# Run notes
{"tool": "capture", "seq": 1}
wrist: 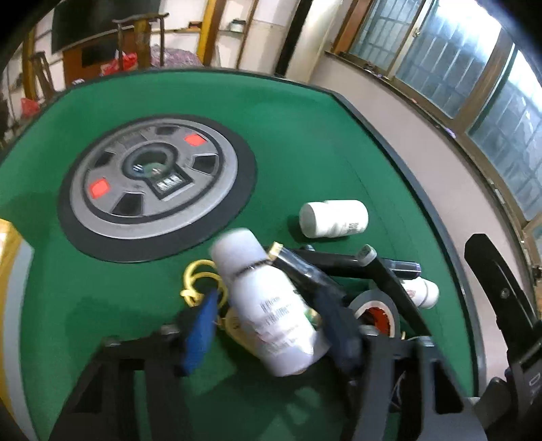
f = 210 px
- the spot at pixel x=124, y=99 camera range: 25.5 cm
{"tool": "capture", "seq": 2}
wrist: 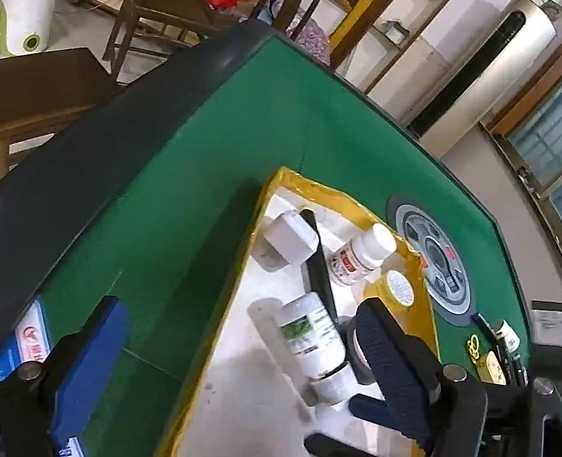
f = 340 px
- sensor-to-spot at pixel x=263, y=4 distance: 125.3 cm
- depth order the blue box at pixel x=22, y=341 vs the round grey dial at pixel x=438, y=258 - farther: the round grey dial
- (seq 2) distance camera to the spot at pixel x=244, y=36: 55.9 cm
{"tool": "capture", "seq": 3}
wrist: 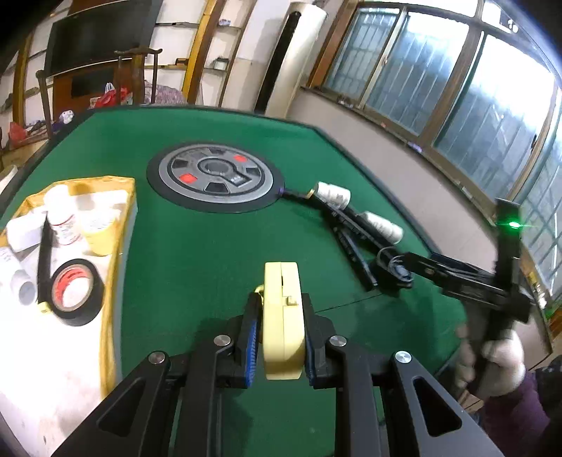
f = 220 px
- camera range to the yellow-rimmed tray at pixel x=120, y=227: 14.6 cm
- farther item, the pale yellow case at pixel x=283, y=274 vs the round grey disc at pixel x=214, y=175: the round grey disc
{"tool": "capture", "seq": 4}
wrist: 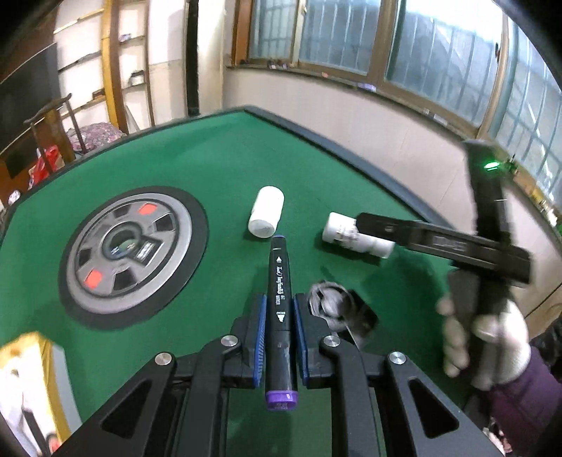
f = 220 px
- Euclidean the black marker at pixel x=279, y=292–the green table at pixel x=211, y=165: 31.2 cm
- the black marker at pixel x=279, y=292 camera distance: 11.6 cm
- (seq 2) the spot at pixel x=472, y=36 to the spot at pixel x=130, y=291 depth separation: 168.1 cm
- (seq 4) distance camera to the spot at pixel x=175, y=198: 28.8 cm
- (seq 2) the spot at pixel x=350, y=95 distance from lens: 71.1 cm
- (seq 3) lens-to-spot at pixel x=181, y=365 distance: 6.6 cm
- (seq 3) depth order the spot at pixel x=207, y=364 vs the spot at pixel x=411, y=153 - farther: the spot at pixel x=411, y=153
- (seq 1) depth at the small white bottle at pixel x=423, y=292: 14.6 cm
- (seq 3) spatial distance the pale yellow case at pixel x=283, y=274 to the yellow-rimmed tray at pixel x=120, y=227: 14.2 cm
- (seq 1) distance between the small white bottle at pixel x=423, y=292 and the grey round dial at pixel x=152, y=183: 27.2 cm
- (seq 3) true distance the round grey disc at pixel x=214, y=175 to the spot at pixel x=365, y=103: 160.6 cm
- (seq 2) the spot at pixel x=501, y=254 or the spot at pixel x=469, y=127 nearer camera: the spot at pixel x=501, y=254
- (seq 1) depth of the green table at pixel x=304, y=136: 29.0 cm
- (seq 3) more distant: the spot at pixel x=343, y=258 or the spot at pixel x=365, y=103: the spot at pixel x=365, y=103
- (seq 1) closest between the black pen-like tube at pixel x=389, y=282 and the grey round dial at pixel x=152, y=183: the black pen-like tube
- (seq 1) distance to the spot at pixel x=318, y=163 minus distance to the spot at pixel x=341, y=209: 8.6 cm
